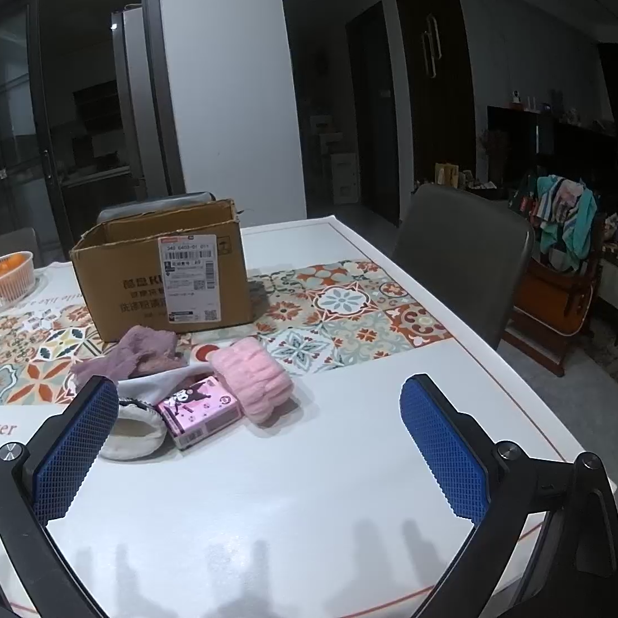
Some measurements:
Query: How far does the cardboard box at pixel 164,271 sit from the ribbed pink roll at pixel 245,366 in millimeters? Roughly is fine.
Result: about 185 millimetres
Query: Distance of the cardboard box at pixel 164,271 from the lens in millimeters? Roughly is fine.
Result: about 434 millimetres
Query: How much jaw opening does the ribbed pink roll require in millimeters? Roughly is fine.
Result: about 50 millimetres
